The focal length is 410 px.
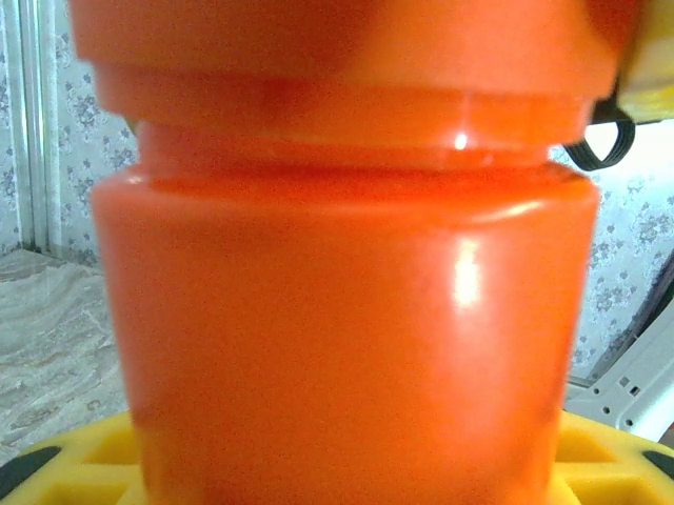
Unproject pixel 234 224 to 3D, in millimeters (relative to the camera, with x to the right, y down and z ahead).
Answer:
(-11, -3, 43)

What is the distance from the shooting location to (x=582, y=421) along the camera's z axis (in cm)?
7.1

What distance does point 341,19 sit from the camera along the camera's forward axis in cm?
4.0

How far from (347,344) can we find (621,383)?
1.333ft

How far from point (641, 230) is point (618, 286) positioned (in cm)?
9.7

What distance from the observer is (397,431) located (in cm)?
4.8

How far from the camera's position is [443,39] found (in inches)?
1.60

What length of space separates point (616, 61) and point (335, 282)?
0.137 ft

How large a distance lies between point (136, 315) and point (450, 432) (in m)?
0.041

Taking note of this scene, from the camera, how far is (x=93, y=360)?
494mm

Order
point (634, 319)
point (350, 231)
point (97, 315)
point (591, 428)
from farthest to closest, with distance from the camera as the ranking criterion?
1. point (634, 319)
2. point (97, 315)
3. point (591, 428)
4. point (350, 231)

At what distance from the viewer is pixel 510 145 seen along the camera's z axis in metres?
0.049

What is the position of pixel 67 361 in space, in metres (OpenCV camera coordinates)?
(-0.324, 0.128, 0.483)

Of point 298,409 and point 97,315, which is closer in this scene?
point 298,409

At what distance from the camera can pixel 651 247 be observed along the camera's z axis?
0.629 metres

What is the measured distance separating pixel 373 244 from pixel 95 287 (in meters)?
0.682

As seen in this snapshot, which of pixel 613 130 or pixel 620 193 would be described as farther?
pixel 620 193

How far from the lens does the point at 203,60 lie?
1.69 inches

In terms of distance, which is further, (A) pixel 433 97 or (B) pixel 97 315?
(B) pixel 97 315

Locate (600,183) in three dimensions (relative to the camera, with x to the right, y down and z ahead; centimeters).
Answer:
(37.8, -10.2, 59.9)

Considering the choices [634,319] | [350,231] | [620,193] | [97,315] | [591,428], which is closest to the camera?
[350,231]

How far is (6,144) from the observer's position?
23.70 inches

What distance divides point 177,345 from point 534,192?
0.046 m
